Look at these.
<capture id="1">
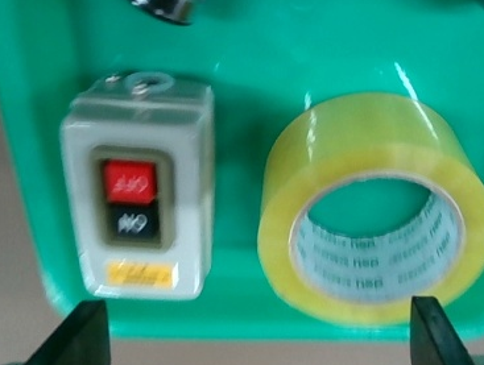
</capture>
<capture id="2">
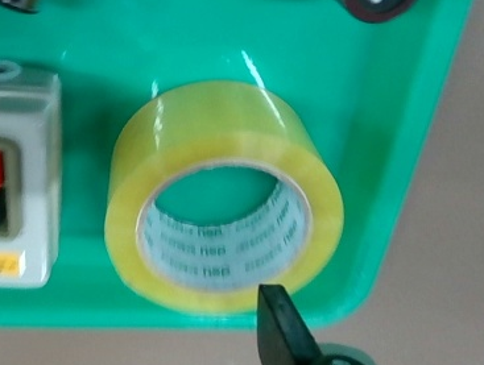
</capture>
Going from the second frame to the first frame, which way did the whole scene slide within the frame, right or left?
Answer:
right
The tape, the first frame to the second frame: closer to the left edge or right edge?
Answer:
left edge
